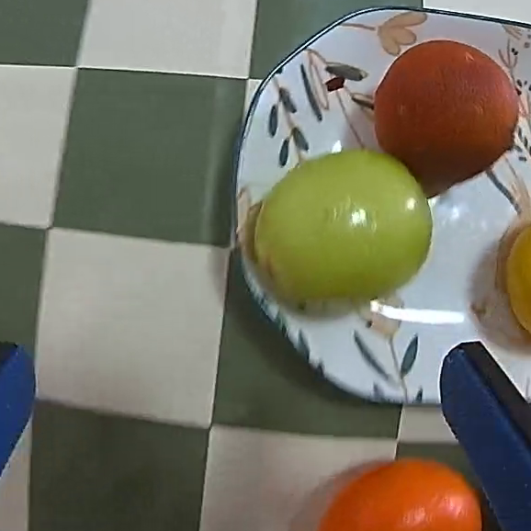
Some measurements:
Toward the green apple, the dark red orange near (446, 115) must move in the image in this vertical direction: down.
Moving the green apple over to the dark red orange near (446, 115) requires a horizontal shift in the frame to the right.
